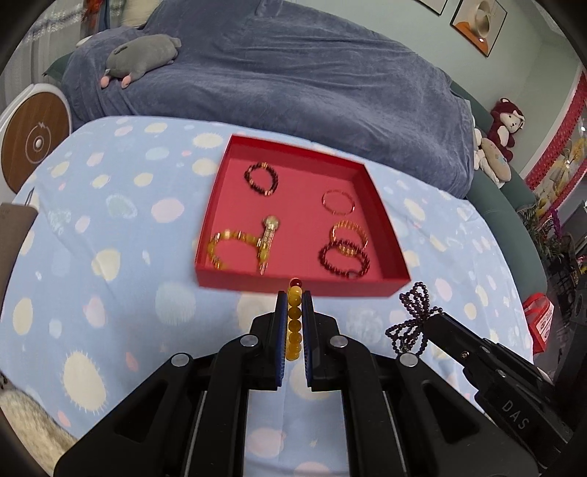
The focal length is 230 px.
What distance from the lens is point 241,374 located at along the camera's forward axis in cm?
6.2

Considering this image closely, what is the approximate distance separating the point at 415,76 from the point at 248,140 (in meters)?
1.414

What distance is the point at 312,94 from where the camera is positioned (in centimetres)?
85.3

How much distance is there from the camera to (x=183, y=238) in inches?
9.87

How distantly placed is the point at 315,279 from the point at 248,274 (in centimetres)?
6.4

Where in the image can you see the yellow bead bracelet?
[294,323]

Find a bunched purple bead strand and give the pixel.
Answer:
(416, 315)

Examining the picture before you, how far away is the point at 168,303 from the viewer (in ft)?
0.656

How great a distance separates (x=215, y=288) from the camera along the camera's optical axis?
0.735ft

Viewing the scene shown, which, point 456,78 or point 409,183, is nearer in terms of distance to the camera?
point 409,183

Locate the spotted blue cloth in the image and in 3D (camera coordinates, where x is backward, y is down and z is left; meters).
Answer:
(110, 257), at (-0.202, 0.022, 0.217)

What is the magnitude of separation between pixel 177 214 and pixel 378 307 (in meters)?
0.289

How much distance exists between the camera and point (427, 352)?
23.8cm

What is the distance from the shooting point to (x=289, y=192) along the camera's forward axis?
1.152ft

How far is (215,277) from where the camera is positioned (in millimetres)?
202

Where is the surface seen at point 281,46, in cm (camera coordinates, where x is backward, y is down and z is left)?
(-86.9, -101.3, 6.6)

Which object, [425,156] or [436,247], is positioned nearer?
[436,247]

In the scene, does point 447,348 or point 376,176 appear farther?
point 376,176

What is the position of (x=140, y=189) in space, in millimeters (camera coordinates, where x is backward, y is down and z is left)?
(-273, -72, 227)

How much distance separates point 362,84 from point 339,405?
1318 mm
